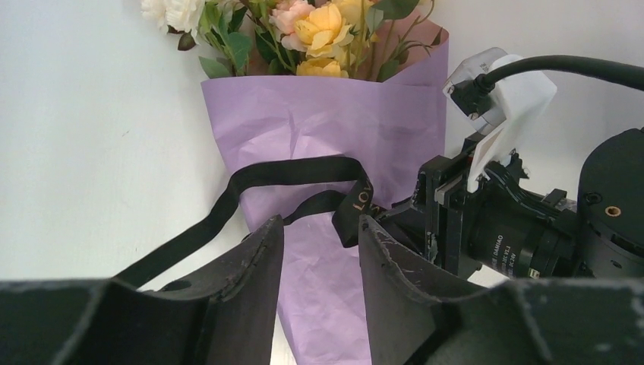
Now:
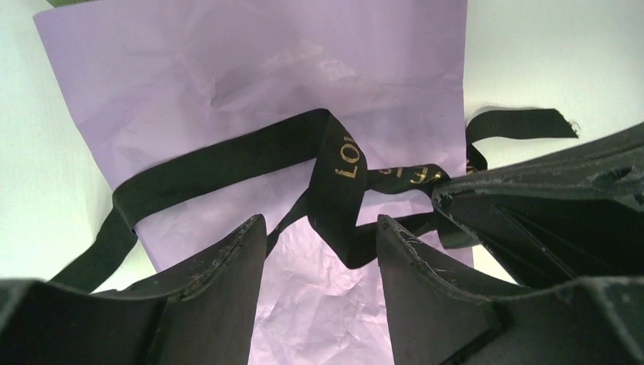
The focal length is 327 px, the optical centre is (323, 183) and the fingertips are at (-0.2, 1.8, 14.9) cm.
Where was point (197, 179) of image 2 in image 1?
[283, 175]
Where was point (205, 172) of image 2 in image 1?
[287, 169]
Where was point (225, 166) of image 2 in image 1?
[299, 173]
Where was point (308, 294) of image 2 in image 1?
[340, 254]
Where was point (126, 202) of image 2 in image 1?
[239, 179]
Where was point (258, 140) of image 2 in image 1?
[322, 163]
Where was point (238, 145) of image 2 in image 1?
[309, 163]
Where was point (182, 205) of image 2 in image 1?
[272, 187]
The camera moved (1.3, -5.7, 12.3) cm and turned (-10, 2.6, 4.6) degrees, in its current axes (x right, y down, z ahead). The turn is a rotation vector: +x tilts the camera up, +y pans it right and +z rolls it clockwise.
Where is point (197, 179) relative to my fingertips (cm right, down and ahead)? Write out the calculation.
In image 1: (283, 175)
Lens distortion: small
With the camera's turn undone = (283, 175) rotated by (10, -2.6, -4.6) degrees = (264, 121)
Shift in x = 264 - 197 = 67 px
Pixels from centre = 264 - 323 = -59 px
Depth = (focal length × move right - pixels from centre × move ahead) / shift = (327 × 1.3 - (-59) × 12.3) / 67 = (425.1 - (-725.7)) / 67 = 1150.8 / 67 = 17.2 cm
Right of the camera = (x - centre x) × depth / focal length = (197 - 323) × 17.2 / 327 = -6.6 cm
Down from the camera = (y - centre y) × depth / focal length = (179 - 183) × 17.2 / 327 = -0.2 cm
From the fingertips = (right, down, depth) - fingertips = (-6.6, -0.2, 17.2) - (-0.2, 1.8, 14.9) = (-6.4, -2.0, 2.3) cm
Between the fingers? no
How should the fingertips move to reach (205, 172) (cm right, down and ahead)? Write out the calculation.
In image 1: (287, 169)
Lens distortion: small
With the camera's turn undone = (287, 169) rotated by (10, -2.6, -4.6) degrees = (268, 114)
Shift in x = 268 - 205 = 63 px
Pixels from centre = 268 - 323 = -55 px
Depth = (focal length × move right - pixels from centre × move ahead) / shift = (327 × 1.3 - (-55) × 12.3) / 63 = (425.1 - (-676.5)) / 63 = 1101.6 / 63 = 17.5 cm
Right of the camera = (x - centre x) × depth / focal length = (205 - 323) × 17.5 / 327 = -6.3 cm
Down from the camera = (y - centre y) × depth / focal length = (172 - 183) × 17.5 / 327 = -0.6 cm
From the fingertips = (right, down, depth) - fingertips = (-6.3, -0.6, 17.5) - (-0.2, 1.8, 14.9) = (-6.1, -2.4, 2.6) cm
Between the fingers? no
